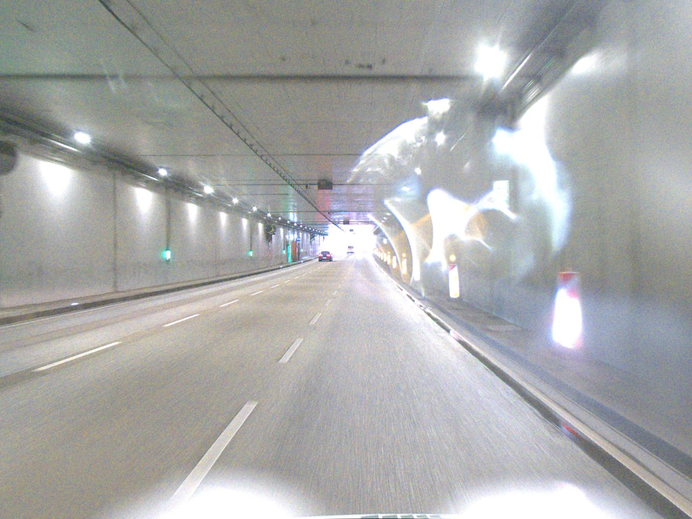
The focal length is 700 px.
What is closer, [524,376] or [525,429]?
[525,429]

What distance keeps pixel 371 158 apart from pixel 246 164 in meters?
5.29

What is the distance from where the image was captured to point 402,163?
28.7 meters

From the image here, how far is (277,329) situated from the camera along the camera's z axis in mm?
15209

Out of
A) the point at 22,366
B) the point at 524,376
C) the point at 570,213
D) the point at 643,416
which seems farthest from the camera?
the point at 570,213

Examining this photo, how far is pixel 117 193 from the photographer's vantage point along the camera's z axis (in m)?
26.7

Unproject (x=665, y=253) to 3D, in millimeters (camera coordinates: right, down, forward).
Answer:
(3539, -62, 7579)

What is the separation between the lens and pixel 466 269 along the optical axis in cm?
2244

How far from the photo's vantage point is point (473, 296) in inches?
817

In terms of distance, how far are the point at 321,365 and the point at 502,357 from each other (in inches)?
118

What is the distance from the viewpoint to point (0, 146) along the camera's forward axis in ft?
54.6

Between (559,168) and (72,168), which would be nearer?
(559,168)

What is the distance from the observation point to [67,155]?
22.1 m

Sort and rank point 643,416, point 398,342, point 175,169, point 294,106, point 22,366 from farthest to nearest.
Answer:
point 175,169 → point 294,106 → point 398,342 → point 22,366 → point 643,416

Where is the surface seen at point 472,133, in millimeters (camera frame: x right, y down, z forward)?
(3414, -3240, 18684)

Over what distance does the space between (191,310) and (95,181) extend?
723cm

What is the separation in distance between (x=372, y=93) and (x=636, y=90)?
8.73 meters

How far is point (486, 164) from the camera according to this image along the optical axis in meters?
18.3

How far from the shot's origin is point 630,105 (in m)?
8.45

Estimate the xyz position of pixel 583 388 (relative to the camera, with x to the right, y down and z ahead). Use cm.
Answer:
(264, 137, 766)

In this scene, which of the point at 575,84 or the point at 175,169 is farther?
the point at 175,169

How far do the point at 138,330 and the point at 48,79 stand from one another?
17.5ft

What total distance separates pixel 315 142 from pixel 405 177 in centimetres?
1161
